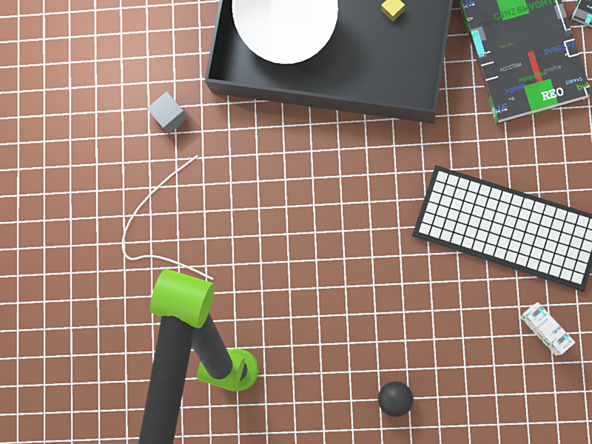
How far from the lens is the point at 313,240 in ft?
5.839

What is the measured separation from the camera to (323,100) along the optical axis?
175.9 centimetres

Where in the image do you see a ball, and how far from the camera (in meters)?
[395,399], 1.666 meters

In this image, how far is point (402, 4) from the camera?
5.896 ft

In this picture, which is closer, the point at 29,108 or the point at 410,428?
the point at 410,428

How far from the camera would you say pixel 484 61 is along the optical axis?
1.769 metres

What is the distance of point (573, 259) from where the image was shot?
1718 millimetres

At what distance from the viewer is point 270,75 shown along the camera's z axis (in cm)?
183.1

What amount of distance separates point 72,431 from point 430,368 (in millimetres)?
626

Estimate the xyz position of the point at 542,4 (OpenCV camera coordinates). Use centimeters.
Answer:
(42.7, -37.7, 177.5)

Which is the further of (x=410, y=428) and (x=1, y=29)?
(x=1, y=29)

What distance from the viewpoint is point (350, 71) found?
1.817 meters

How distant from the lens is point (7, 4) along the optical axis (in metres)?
1.904

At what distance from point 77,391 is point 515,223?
80.8cm

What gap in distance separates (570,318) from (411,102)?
1.509ft

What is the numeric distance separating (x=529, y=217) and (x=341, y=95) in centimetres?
39.0

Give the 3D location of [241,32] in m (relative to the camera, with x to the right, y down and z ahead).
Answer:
(-0.095, -0.329, 1.782)
